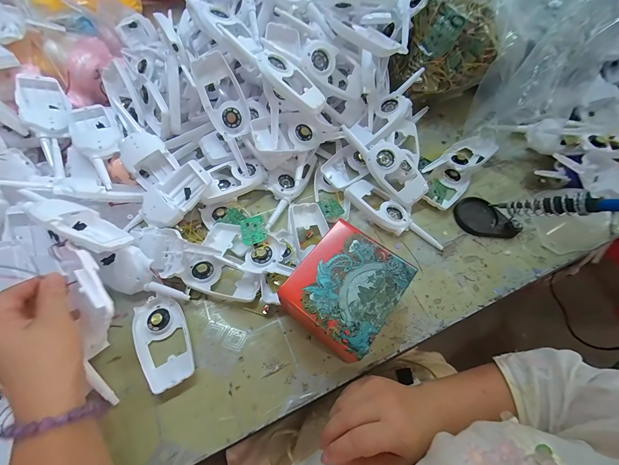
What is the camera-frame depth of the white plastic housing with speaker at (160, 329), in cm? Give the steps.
Edges: (150, 296), (173, 386)
Real size across the view ≈ 11.5 cm
Size in pixels = sqrt((173 - 150)^2 + (386 - 296)^2) = 93 px
Focal length ≈ 270 px
Distance = focal length * real size / size in pixels = 270 * 11.5 / 93 = 33.4 cm
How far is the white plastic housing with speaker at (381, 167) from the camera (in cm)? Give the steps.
Edges: (353, 126), (409, 207)
Real size across the view ≈ 15.6 cm
Size in pixels = sqrt((409 - 353)^2 + (207 - 126)^2) = 98 px
Distance = focal length * real size / size in pixels = 270 * 15.6 / 98 = 43.0 cm
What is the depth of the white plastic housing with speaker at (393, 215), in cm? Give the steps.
Edges: (352, 184), (441, 250)
Real size across the view ≈ 17.3 cm
Size in pixels = sqrt((441 - 352)^2 + (250 - 184)^2) = 111 px
Distance = focal length * real size / size in pixels = 270 * 17.3 / 111 = 42.1 cm
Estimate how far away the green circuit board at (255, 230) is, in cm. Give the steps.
Edges: (249, 218), (257, 243)
Real size across the view ≈ 3.8 cm
Size in pixels = sqrt((257 - 249)^2 + (243 - 218)^2) = 26 px
Distance = focal length * real size / size in pixels = 270 * 3.8 / 26 = 39.5 cm
